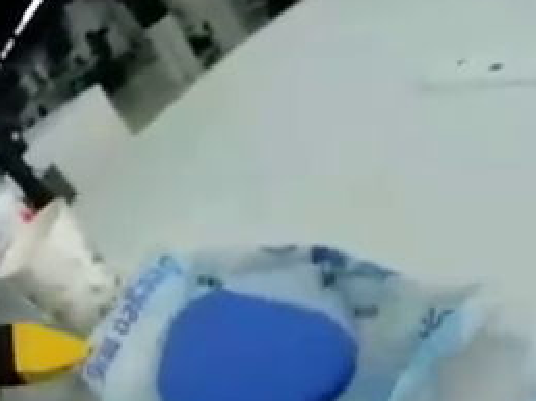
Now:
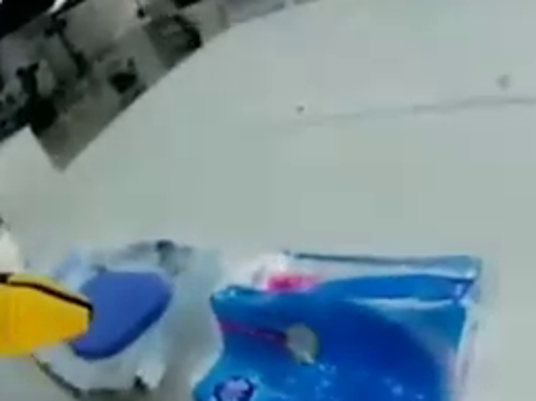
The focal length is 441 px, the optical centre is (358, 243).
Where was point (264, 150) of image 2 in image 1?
[456, 116]
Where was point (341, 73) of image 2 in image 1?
[525, 29]
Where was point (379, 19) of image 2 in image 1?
out of view
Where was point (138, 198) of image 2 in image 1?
[257, 170]
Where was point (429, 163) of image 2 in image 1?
out of view
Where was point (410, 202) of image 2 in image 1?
out of view
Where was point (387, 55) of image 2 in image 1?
out of view
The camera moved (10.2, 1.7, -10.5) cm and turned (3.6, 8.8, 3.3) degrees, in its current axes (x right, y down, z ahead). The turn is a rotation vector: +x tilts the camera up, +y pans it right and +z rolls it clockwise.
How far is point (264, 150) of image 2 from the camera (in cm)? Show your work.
Same point in image 1: (456, 116)
Lens distortion: too large to triangulate
Estimated depth ≈ 38.9 cm
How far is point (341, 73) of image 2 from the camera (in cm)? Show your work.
Same point in image 1: (525, 29)
Lens distortion: too large to triangulate
Estimated depth ≈ 47.0 cm
